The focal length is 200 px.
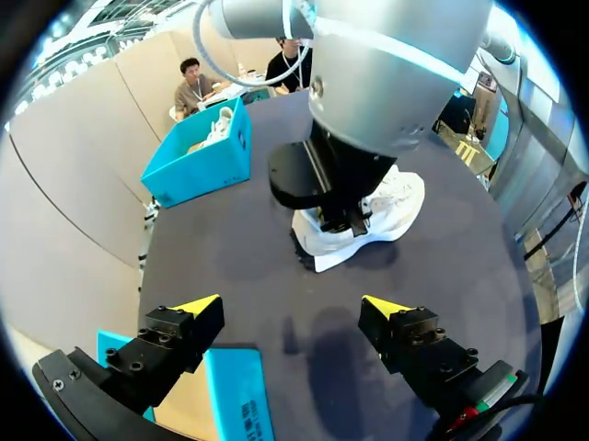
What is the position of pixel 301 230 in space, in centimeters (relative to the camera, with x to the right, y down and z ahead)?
(1.2, 0.7, 27.5)

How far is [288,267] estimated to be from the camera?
34.6cm

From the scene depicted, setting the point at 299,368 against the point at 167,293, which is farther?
the point at 167,293

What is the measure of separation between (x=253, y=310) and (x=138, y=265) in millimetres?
1646

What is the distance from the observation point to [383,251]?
1.062ft

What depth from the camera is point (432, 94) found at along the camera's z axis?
0.215 feet

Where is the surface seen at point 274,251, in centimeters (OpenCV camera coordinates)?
(-3.4, 5.0, 37.1)

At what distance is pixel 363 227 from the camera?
0.205 m

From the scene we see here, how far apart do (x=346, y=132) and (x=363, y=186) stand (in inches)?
3.15

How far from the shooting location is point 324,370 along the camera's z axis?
0.235m

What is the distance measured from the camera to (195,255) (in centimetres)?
40.3

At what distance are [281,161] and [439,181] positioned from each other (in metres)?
0.429

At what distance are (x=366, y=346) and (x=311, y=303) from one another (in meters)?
0.118

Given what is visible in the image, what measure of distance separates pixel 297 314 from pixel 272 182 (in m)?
0.222

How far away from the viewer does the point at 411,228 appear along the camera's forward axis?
13.13 inches

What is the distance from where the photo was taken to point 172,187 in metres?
0.469

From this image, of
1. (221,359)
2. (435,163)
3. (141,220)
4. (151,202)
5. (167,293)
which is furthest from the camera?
(151,202)

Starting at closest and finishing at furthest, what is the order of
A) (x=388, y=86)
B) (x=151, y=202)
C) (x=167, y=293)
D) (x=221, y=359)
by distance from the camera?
(x=388, y=86) → (x=221, y=359) → (x=167, y=293) → (x=151, y=202)

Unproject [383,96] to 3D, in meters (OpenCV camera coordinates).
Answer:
(0.047, -0.067, 0.076)

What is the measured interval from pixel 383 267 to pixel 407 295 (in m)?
0.067

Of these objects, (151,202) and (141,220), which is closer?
(141,220)

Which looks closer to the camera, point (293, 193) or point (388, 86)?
point (388, 86)

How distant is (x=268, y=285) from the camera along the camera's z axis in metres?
0.335
